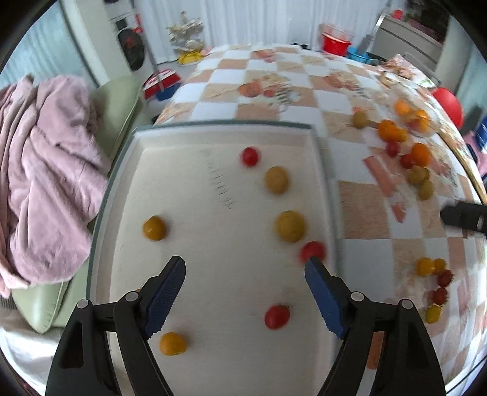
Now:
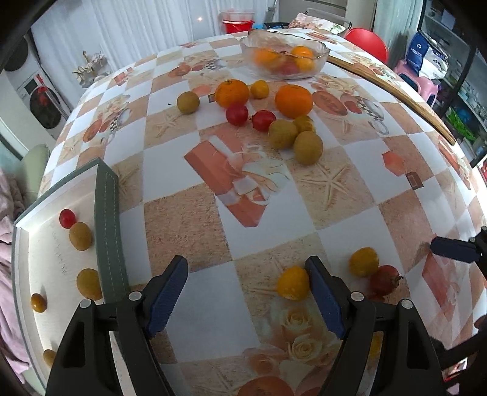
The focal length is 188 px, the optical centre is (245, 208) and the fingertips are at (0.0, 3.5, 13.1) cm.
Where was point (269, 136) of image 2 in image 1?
[410, 174]
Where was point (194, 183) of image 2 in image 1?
[371, 182]
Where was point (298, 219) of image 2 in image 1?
[417, 227]
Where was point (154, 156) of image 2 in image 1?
[338, 147]
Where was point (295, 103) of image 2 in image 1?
[423, 158]
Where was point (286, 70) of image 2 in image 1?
[412, 126]
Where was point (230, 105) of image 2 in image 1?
[389, 140]
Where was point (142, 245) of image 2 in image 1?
[336, 209]
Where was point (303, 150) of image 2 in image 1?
[424, 190]
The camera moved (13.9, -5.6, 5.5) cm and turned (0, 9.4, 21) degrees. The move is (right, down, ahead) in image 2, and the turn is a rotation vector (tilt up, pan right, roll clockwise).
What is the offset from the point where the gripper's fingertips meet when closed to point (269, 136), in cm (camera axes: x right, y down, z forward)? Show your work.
Same point in image 1: (410, 174)
Lens distortion: too large to triangulate
Depth by eye ≈ 14.9 cm
Right of the camera ≈ 2.0 cm
Down from the camera ≈ -6.0 cm
Offset = (right, down, depth) - fingertips = (2.0, -6.0, 14.9) - (0.0, 3.5, 13.1) = (2.0, -9.5, 1.8) cm
Between the fingers? no
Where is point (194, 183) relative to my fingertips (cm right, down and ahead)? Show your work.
Same point in image 1: (371, 182)
Lens distortion: too large to triangulate
Depth by eye ≈ 15.0 cm
Right of the camera = (x - centre x) · depth / focal length = (194 - 245) · 15.0 / 188 = -4.1 cm
Down from the camera = (y - centre y) · depth / focal length = (183 - 208) · 15.0 / 188 = -2.0 cm
Offset = (right, down, depth) - fingertips = (-4.1, -2.0, 15.0) - (0.0, 3.5, 13.1) = (-4.1, -5.5, 1.9) cm
Between the fingers? no
